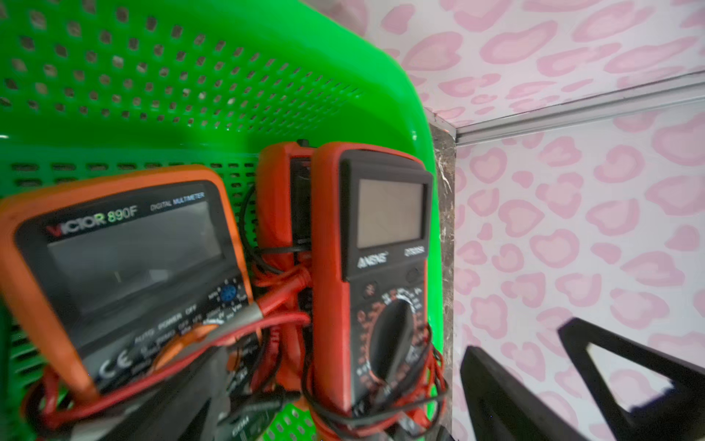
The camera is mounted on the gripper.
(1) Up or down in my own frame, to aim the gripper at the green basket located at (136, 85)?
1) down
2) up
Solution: 2
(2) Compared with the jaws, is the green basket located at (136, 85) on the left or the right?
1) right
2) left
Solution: 2
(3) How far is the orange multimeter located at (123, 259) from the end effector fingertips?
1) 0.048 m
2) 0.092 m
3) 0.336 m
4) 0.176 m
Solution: 2
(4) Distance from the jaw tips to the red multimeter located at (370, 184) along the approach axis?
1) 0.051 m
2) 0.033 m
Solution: 1
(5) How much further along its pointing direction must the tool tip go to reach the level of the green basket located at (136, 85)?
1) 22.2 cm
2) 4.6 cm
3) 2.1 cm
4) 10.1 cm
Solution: 2
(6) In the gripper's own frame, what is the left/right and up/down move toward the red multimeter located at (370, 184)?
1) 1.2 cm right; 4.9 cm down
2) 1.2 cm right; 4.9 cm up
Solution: 2
